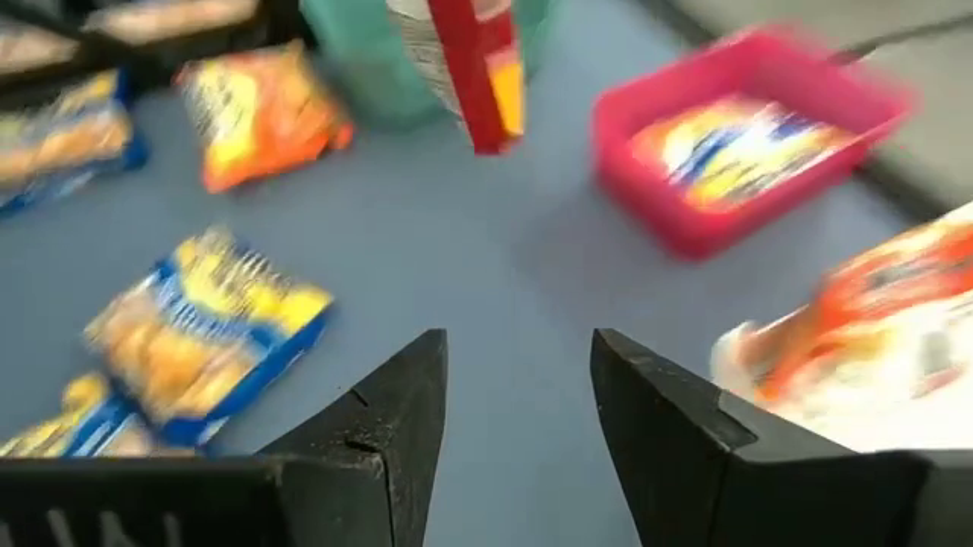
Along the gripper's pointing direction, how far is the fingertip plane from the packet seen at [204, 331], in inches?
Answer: roughly 6 in
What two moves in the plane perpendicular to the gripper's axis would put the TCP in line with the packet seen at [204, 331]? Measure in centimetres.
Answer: left 17 cm, then down 8 cm
